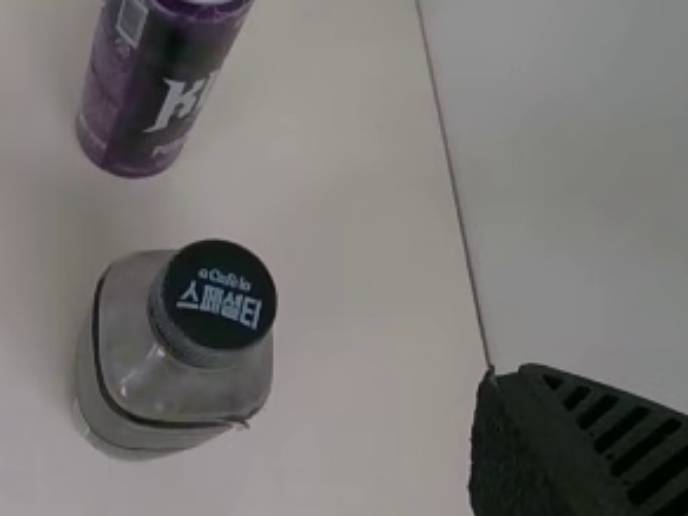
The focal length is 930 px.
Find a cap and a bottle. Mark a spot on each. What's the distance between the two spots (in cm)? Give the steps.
Cap: pixel (213, 307), depth ≈ 29.6 cm
Bottle: pixel (177, 347), depth ≈ 29.9 cm
Gap in the image plane ≈ 1.7 cm
Depth gap = 29.9 - 29.6 = 0.3 cm
Straight-line distance = √(gap in the image plane² + depth gap²) = √(1.7² + 0.3²) = 1.7 cm
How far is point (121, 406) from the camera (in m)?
0.33
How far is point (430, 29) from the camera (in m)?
0.55
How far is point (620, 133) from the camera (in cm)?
41.2
